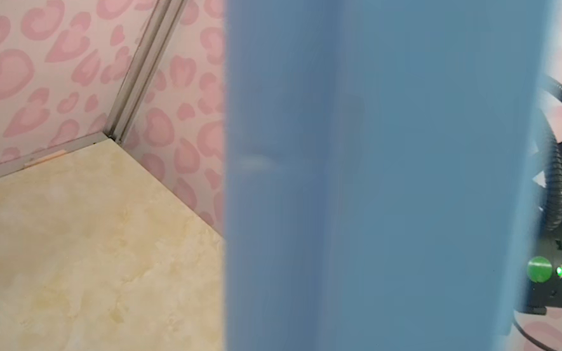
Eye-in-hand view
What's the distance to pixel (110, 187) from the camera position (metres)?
roughly 0.680 metres
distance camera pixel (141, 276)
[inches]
roughly 23.3 inches
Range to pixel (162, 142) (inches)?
roughly 31.9 inches
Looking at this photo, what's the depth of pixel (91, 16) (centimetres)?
roughly 59.1 centimetres
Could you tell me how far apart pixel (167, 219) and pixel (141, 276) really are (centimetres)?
roughly 12.6 centimetres
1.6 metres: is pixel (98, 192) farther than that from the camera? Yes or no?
no
